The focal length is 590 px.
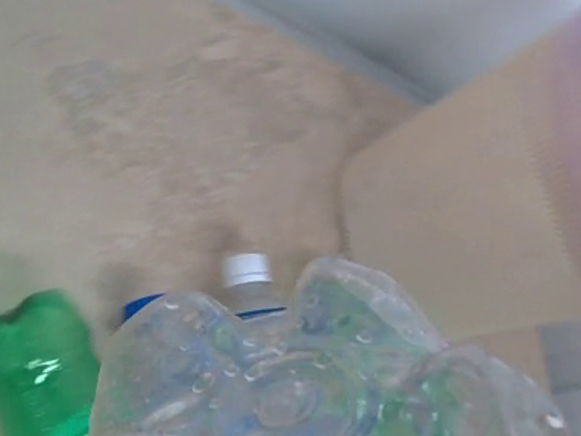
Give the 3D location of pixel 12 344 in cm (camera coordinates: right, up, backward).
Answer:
(-13.3, -6.0, -28.4)

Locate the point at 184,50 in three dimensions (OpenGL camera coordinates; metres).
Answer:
(-0.088, 0.138, -0.502)

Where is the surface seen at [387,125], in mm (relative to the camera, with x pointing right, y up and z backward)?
(113, 107, -689)

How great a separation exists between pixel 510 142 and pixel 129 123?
0.918 ft

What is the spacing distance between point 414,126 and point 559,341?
19.01 inches

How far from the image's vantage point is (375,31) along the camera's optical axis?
764 millimetres

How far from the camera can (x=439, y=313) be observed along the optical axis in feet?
1.638

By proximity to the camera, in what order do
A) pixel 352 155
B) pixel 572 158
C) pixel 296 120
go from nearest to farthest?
1. pixel 572 158
2. pixel 296 120
3. pixel 352 155

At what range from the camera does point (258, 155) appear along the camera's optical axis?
52.0 centimetres

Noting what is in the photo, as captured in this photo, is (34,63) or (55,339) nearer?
(55,339)

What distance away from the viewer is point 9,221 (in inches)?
13.94

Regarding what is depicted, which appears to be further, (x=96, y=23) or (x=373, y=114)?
(x=373, y=114)

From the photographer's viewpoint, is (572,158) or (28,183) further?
(572,158)

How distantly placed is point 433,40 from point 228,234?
0.469 meters

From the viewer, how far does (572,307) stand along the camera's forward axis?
1.411 ft

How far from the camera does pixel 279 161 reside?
21.15 inches

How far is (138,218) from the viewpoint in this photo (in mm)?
416

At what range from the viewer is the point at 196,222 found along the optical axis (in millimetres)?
449

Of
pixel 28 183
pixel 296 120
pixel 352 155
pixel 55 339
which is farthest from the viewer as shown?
pixel 352 155

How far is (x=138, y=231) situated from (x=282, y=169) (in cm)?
16.7

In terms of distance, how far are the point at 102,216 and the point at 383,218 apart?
244 mm

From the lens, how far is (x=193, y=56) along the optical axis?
0.507 meters

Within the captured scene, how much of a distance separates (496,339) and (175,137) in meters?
0.464
